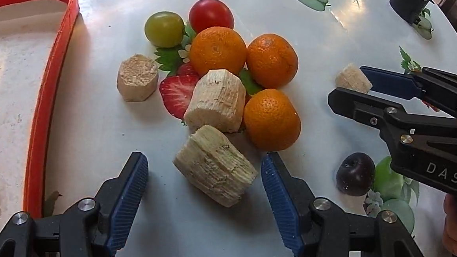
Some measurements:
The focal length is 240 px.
the green tomato seen at (164, 28) real width:
2.8 cm.
the green tomato seen at (164, 28)/the tray seen at (52, 87) closer to camera:
The tray.
the green tomato seen at (164, 28) → the tray seen at (52, 87) length:
8.2 cm.
